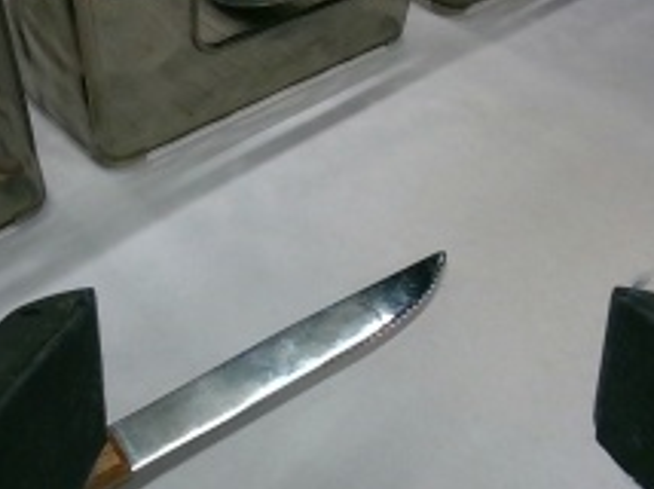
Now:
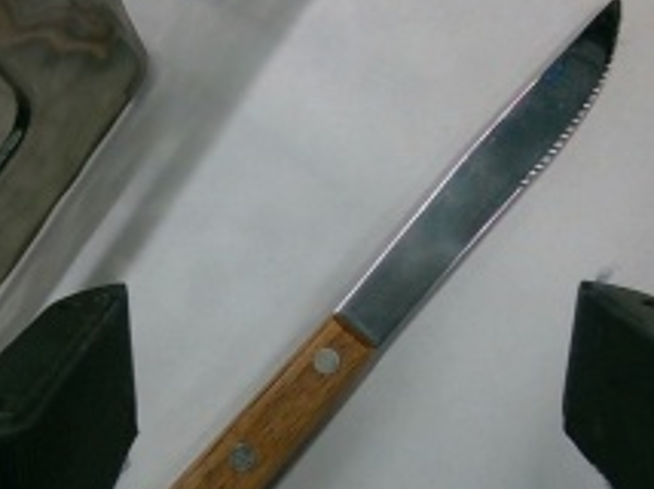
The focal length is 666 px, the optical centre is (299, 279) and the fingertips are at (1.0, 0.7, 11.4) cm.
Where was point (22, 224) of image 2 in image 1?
out of view
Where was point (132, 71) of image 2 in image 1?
[27, 205]
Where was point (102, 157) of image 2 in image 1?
out of view
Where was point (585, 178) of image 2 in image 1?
[385, 379]
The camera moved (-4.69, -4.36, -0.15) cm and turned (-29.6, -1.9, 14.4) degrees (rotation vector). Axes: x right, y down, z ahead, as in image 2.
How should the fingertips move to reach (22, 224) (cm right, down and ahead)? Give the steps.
Same point in image 1: out of view, so can't triangulate
Depth by eye ≈ 15.5 cm
Right of the camera = (x - centre x) · depth / focal length = (22 - 299) · 15.5 / 666 = -6.4 cm
Down from the camera = (y - centre y) · depth / focal length = (224 - 279) · 15.5 / 666 = -1.3 cm
From the fingertips = (right, down, depth) - fingertips = (-6.4, -1.3, 15.5) - (1.0, 0.7, 11.4) = (-7.4, -2.0, 4.1) cm
If I closed now, would that point be between the fingertips? no
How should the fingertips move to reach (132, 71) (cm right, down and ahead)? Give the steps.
Same point in image 1: (27, 205)
Lens distortion: small
Without the rotation = (27, 205) rotated by (29.6, 1.9, -14.4) degrees = (-55, -105)
Parallax in x = -55 - 132 = -187 px
Pixels from centre = -55 - 299 = -354 px
Depth = (focal length · move right - pixels from centre · move ahead) / parallax = (666 · (-4.69) - (-354) · (-0.15)) / (-187) = (-3123.54 - 53.1) / (-187) = -3176.64 / (-187) = 17.0 cm
Right of the camera = (x - centre x) · depth / focal length = (132 - 299) · 17.0 / 666 = -4.3 cm
Down from the camera = (y - centre y) · depth / focal length = (71 - 279) · 17.0 / 666 = -5.3 cm
From the fingertips = (right, down, depth) - fingertips = (-4.3, -5.3, 17.0) - (1.0, 0.7, 11.4) = (-5.3, -6.0, 5.6) cm
If I closed now, would that point be between the fingertips? no
